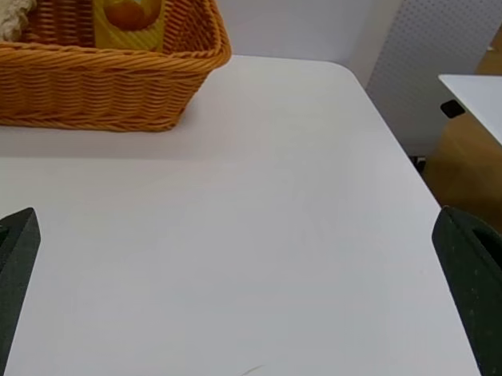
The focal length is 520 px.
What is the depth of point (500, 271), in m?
0.099
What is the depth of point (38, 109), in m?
0.439
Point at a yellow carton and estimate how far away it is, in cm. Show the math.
Location: (116, 26)
Edges: (93, 3), (164, 3)
Size in the image = 164 - 93 = 71 px
True size ≈ 5.9 cm
Depth = focal length · true size / size in the image = 520 · 5.9 / 71 = 43.2 cm
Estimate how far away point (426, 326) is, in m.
0.356
